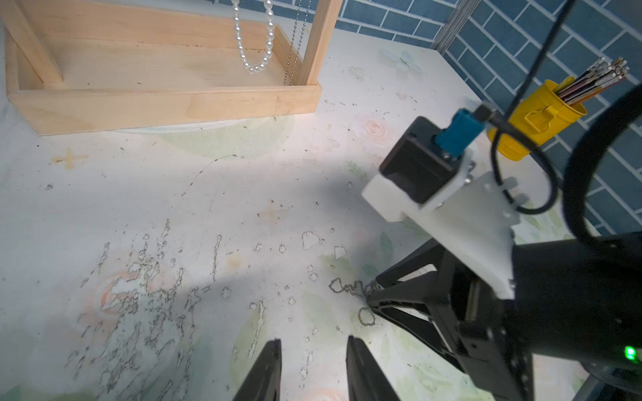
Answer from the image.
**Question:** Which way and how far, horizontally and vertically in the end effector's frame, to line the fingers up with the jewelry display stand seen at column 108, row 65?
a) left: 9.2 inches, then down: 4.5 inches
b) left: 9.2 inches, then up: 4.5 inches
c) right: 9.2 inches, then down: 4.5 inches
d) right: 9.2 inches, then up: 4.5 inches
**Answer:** b)

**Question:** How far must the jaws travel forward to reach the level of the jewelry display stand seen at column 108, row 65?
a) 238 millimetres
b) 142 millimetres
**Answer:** a)

